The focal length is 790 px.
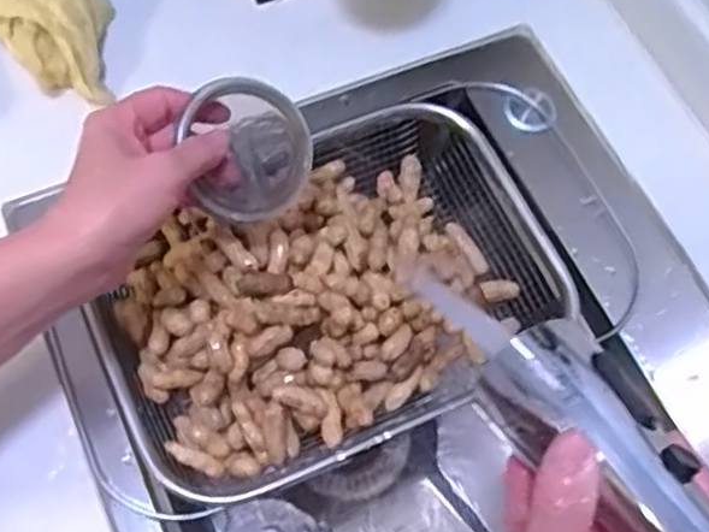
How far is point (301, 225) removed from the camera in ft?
1.761

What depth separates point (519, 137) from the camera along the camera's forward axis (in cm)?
57.3

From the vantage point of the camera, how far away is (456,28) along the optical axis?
0.600m

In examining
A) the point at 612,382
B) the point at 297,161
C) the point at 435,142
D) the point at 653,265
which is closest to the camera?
the point at 612,382

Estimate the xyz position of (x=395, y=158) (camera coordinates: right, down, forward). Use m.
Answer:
(0.030, -0.080, 0.595)

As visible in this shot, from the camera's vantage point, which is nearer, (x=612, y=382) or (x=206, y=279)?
(x=612, y=382)

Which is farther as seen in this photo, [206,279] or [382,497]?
[382,497]

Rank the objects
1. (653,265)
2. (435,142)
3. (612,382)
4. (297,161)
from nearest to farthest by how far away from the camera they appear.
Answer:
1. (612,382)
2. (297,161)
3. (653,265)
4. (435,142)

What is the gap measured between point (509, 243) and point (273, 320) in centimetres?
18.4

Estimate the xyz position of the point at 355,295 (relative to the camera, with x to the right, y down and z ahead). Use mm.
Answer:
(1, 19, 509)

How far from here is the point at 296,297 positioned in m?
0.494

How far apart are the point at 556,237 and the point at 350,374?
16.7 cm

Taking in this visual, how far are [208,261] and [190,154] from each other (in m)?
0.105

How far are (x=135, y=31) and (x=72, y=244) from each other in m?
0.273

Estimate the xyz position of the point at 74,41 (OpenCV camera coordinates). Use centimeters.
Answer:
(-19.3, -15.4, 54.6)

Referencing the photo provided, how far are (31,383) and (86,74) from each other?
223mm

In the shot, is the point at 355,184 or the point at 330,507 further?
the point at 330,507

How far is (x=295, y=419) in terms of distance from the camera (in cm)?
49.3

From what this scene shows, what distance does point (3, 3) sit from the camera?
53.2cm

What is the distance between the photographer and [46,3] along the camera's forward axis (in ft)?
1.747

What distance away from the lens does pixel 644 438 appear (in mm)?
271

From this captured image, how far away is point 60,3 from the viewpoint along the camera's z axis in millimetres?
539
